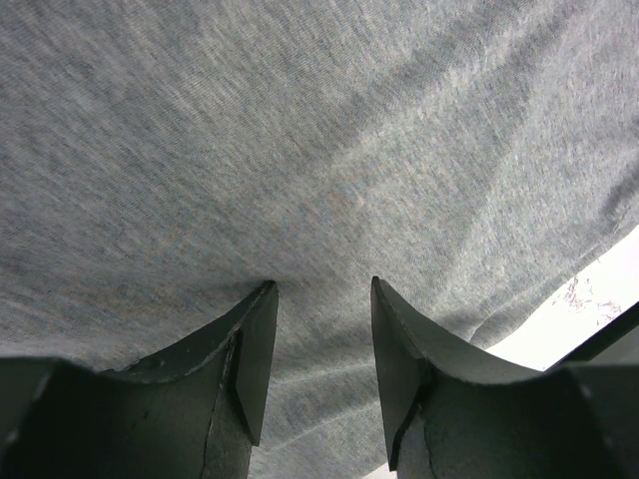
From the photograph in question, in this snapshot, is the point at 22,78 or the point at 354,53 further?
the point at 354,53

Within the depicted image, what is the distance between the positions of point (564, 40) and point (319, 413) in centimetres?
19.3

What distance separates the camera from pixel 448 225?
0.170 metres

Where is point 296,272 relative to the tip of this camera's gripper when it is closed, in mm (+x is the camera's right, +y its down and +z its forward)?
(-10, -6, 2)

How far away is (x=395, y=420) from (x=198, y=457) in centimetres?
5.1

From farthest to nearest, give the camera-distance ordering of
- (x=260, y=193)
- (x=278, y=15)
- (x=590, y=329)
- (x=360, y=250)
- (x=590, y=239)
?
(x=590, y=329), (x=590, y=239), (x=360, y=250), (x=260, y=193), (x=278, y=15)

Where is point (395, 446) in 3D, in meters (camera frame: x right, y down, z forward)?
(0.018, 0.052, 0.098)

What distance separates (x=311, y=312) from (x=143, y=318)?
64 millimetres

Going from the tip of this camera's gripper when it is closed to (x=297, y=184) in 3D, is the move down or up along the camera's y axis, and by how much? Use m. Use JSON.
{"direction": "up", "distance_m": 0.038}

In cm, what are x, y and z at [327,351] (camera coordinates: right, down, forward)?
(0.1, 5.0, 17.8)

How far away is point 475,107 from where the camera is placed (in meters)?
0.146

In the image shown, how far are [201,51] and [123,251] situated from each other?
64mm

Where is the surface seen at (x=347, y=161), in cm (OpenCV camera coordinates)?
(0.8, -2.8, 13.6)

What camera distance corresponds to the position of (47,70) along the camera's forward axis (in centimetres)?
9.2

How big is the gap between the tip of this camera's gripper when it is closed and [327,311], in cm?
2.2

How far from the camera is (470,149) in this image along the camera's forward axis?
15.5 cm

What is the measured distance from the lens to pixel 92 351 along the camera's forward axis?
5.23 inches

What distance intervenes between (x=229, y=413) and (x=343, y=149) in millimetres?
90

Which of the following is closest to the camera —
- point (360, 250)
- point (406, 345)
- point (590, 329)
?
point (406, 345)

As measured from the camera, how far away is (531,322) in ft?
0.819

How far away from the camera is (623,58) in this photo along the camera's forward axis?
0.539 ft

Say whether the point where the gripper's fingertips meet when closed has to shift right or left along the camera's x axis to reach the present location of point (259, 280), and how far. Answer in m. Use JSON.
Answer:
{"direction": "left", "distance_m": 0.023}

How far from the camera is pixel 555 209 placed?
0.646 feet

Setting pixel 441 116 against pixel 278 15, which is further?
pixel 441 116

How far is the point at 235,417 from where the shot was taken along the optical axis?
84 mm

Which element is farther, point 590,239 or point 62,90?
point 590,239

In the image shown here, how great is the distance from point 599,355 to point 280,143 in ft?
1.114
